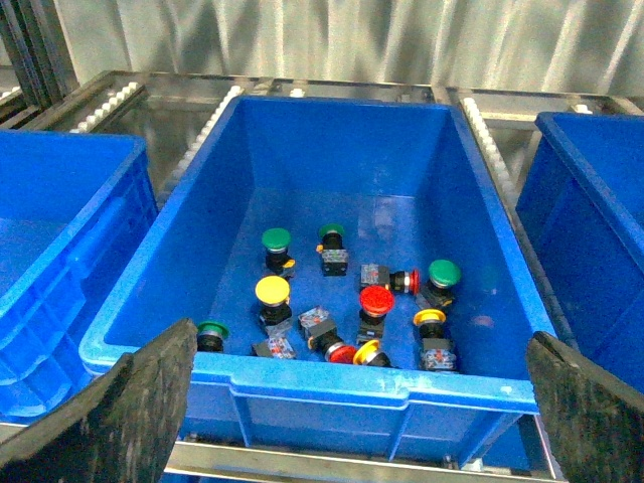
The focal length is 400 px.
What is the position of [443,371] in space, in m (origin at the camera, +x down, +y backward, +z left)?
(0.133, -0.428, -0.130)

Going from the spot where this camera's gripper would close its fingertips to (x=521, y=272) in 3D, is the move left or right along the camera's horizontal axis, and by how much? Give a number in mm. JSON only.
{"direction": "right", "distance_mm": 167}

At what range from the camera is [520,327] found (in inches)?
12.61

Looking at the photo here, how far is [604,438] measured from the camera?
0.249 ft

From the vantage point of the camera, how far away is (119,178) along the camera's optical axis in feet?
1.52

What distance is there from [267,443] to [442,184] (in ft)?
1.45

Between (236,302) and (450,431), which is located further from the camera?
(236,302)

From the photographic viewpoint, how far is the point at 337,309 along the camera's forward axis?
20.50 inches

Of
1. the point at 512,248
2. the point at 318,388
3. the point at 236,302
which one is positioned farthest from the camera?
the point at 236,302

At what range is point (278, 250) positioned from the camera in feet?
1.77

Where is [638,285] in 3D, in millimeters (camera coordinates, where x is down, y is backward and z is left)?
(36, -379, -302)

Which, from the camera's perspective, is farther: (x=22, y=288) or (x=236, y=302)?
(x=236, y=302)

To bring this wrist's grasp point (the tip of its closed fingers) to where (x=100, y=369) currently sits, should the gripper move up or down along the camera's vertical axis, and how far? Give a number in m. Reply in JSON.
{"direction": "down", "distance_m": 0.064}

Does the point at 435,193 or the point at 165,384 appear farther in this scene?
the point at 435,193

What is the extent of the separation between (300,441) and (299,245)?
0.31 metres

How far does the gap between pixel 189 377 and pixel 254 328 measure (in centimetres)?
40.8

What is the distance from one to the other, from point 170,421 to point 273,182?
65.9 cm

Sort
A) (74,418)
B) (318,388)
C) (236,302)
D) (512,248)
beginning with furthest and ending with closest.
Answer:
1. (236,302)
2. (512,248)
3. (318,388)
4. (74,418)

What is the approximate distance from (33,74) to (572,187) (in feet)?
3.62

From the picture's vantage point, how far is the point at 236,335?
0.48 meters

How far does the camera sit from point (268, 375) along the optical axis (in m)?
0.28

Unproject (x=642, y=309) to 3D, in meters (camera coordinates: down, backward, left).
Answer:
(0.058, -0.370, -0.298)

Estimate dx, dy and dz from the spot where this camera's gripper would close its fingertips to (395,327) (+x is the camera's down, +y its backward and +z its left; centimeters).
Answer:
(7.9, -40.2, -8.4)

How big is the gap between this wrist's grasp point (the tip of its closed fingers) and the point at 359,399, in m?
0.19

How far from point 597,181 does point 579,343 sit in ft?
0.62

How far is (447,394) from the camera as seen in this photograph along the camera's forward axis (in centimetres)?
26.8

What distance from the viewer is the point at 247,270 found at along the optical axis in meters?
0.58
